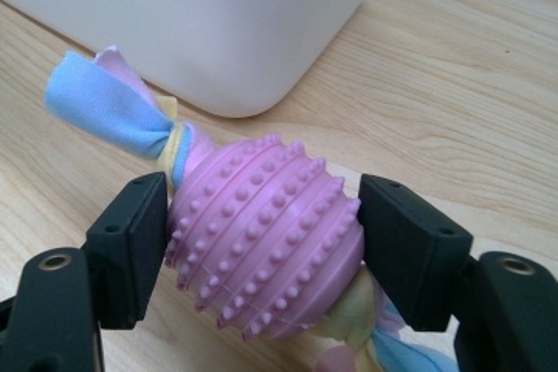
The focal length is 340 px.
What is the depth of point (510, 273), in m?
0.061
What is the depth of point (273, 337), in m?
0.089
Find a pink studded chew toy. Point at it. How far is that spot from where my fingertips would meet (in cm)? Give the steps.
Where the fingertips would meet: at (261, 205), depth ≈ 11.2 cm
Pink studded chew toy: at (265, 230), depth ≈ 8.2 cm
Ahead = object depth − fingertip depth = 8.2 − 11.2 = -3.0 cm
Right of the fingertips ≈ -0.1 cm
Down from the fingertips ≈ 0.4 cm
Distance = √(ahead² + right² + down²) = √((-3.0)² + (-0.1)² + 0.4²) = 3.0 cm
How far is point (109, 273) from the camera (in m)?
0.070
